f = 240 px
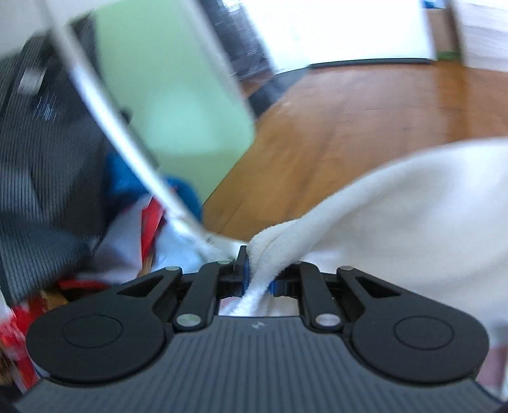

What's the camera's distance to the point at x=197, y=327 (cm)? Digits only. 6.2
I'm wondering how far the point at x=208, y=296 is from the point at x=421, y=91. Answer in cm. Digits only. 84.0
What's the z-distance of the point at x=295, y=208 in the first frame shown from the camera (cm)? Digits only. 44.2
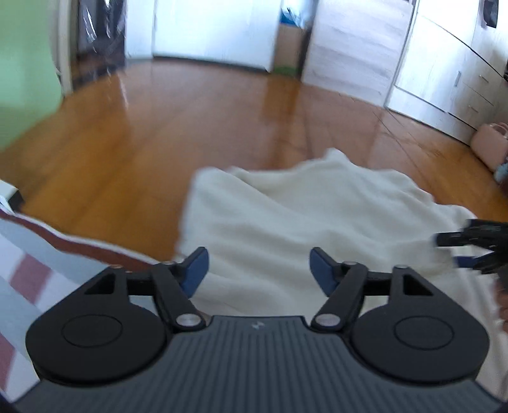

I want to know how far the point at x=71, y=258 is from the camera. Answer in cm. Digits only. 20.3
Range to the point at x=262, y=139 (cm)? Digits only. 47.4
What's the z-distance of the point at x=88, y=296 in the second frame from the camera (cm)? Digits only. 6.4
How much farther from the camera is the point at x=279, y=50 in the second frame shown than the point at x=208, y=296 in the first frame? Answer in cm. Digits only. 94.1
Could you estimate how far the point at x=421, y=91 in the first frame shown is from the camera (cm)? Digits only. 56.9
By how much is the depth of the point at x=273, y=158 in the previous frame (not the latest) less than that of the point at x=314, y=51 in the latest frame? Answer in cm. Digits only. 30.7
